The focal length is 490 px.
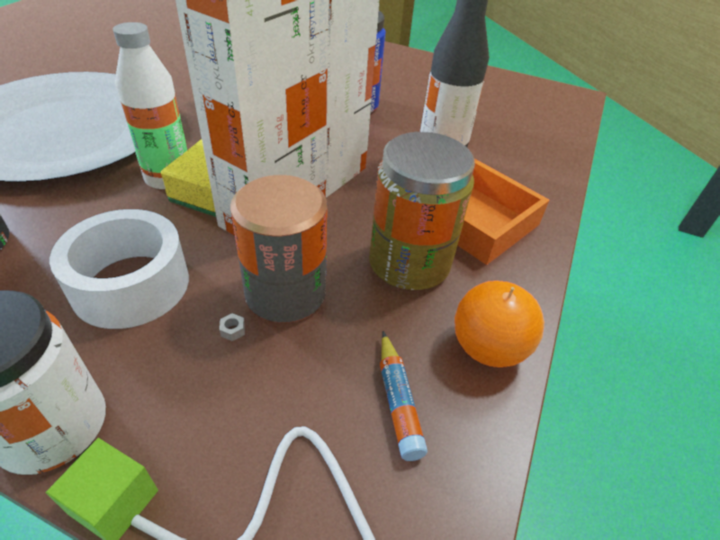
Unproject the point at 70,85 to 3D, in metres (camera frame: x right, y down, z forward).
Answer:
(-0.405, -0.258, 0.691)

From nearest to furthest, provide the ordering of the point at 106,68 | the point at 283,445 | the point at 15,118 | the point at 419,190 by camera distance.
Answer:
1. the point at 283,445
2. the point at 419,190
3. the point at 15,118
4. the point at 106,68

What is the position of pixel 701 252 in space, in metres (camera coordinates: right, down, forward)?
(1.320, -0.068, 1.906)

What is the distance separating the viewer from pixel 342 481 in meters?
0.34

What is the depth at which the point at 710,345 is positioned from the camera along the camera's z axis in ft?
5.20

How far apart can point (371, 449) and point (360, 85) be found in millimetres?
360

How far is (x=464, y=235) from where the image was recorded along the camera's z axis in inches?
19.93

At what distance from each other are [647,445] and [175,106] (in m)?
1.42

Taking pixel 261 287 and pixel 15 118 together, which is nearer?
pixel 261 287

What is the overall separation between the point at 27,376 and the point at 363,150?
1.360ft

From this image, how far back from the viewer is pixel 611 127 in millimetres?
2572

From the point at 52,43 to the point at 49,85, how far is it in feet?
0.61

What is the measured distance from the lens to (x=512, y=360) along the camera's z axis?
0.38 meters

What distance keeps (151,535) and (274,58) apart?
13.88 inches

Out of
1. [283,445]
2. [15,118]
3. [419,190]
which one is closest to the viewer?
[283,445]

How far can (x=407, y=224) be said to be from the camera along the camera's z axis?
1.350 feet

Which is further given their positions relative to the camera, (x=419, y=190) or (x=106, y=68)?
(x=106, y=68)

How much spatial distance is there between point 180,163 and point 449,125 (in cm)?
30.0

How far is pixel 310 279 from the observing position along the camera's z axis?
1.332 feet

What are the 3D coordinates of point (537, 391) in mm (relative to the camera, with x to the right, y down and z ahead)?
(145, 99, 402)

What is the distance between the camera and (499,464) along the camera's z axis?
357 mm

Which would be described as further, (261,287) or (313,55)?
(313,55)

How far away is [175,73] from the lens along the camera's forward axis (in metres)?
0.76
